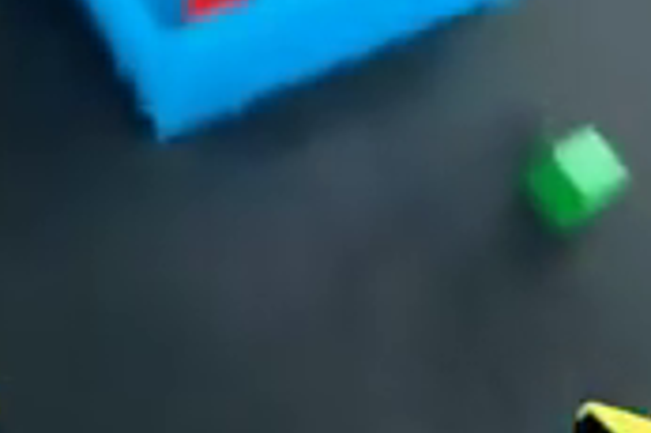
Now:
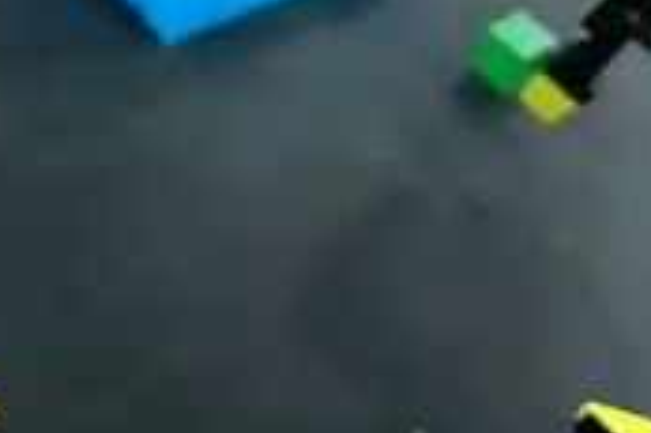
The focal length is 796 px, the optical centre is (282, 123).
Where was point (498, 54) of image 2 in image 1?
[554, 186]
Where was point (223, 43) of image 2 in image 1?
[231, 141]
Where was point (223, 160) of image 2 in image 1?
[220, 309]
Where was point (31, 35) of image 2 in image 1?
[5, 113]
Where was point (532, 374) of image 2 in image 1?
out of view
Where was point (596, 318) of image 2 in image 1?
out of view
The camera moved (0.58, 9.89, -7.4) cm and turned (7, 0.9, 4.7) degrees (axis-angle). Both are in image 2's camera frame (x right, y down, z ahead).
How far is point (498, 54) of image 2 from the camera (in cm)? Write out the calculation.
Same point in image 1: (554, 186)
Lens distortion: too large to triangulate
Estimated depth ≈ 42.2 cm
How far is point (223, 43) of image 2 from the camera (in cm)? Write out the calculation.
Same point in image 1: (231, 141)
Lens distortion: small
With the camera's turn undone = (231, 141) rotated by (-7, -0.9, -4.7) degrees = (224, 244)
Disparity in y = 244 - 43 = 201 px
Pixels from centre = 244 - 123 = 121 px
Depth = (focal length * move down - pixels from centre * move ahead) / disparity = (796 * 9.89 - 121 * (-7.4)) / 201 = (7872.44 - (-895.4)) / 201 = 8767.84 / 201 = 43.6 cm
